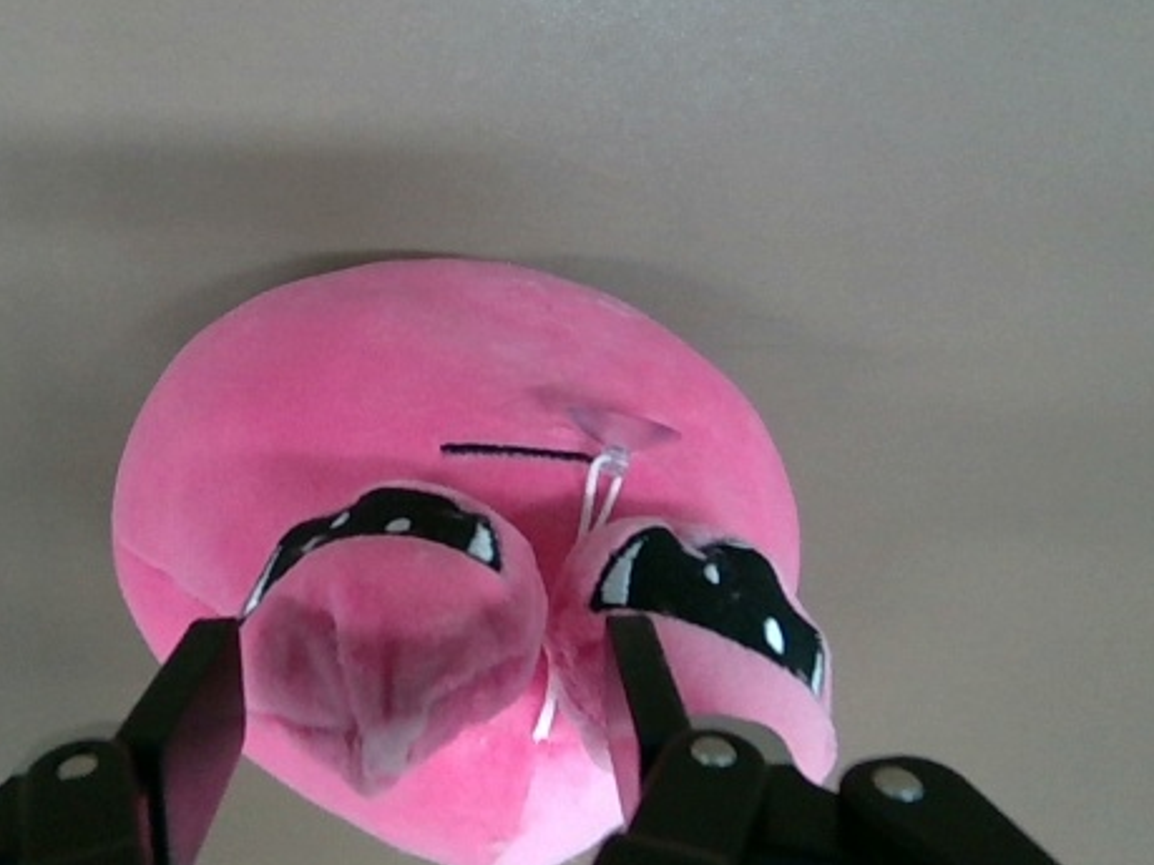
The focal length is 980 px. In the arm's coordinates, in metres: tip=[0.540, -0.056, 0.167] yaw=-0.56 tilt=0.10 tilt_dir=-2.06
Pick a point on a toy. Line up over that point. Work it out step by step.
Toy: pixel (421, 466)
Going straight down, the gripper lands at: (422, 659)
Gap right in the image ≈ -0.002 m
Gap up in the image ≈ 0.015 m
Image right, in the arm's axes = (cos(yaw), sin(yaw)) = (cos(-0.56), sin(-0.56)) = (0.847, -0.531)
Image up, in the arm's axes = (-sin(yaw), cos(yaw)) = (0.531, 0.847)
Move = gap right × image right + gap up × image up = -0.002 × (0.847, -0.531) + 0.015 × (0.531, 0.847) = (0.006, 0.014) m
New position = tip + move = (0.540, -0.056) + (0.006, 0.014) = (0.546, -0.042) m
Distance to move = √(0.006² + 0.014²) = 0.015 m
Lined up already (within 0.02 m)? 0.015 < 0.02, so yes
